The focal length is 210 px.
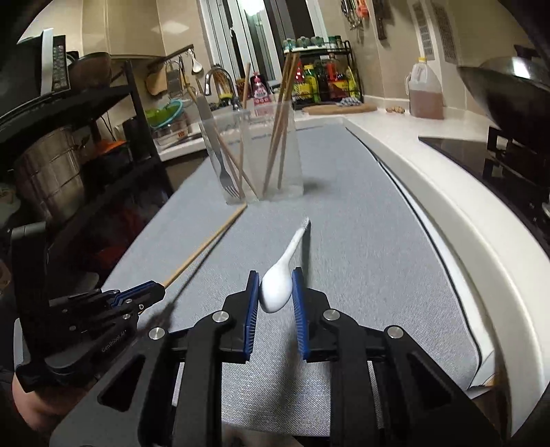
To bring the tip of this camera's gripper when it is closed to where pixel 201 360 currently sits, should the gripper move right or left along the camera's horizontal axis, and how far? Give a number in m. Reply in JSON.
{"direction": "left", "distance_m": 0.024}

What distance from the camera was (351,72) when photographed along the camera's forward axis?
0.87m

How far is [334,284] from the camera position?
0.624 ft

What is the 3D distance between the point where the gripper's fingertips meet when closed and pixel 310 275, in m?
0.09

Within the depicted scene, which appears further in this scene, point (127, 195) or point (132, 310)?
point (127, 195)

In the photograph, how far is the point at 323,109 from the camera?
2.535 ft

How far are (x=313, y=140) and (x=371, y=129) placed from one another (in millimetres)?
191

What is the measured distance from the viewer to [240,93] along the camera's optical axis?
115.3cm

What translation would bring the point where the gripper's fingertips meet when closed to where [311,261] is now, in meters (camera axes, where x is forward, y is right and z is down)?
(0.091, 0.038, 0.003)

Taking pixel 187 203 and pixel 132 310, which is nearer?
pixel 132 310

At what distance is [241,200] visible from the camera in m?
0.36

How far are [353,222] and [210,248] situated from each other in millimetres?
193

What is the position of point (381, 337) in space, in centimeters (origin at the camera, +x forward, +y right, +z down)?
(6.4, 4.0, 4.2)

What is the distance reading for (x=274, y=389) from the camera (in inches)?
4.70

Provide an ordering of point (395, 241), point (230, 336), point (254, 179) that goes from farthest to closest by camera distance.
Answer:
1. point (254, 179)
2. point (395, 241)
3. point (230, 336)

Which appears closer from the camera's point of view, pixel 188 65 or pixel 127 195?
pixel 127 195

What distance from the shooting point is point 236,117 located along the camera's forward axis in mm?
268

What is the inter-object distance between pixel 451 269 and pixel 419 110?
0.71m

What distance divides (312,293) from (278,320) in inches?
3.64

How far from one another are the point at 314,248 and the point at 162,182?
891 mm

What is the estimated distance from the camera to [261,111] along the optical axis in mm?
264

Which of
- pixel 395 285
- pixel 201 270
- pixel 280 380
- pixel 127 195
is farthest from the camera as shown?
pixel 127 195

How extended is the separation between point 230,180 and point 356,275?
248 mm

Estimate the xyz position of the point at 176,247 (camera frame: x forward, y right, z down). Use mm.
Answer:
(290, -146, 34)

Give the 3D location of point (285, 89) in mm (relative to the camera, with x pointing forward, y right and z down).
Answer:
(244, 15, -184)

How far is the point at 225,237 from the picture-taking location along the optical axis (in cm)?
29.0

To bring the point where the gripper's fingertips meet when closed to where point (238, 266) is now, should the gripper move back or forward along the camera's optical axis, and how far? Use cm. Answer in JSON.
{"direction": "forward", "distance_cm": 10.7}
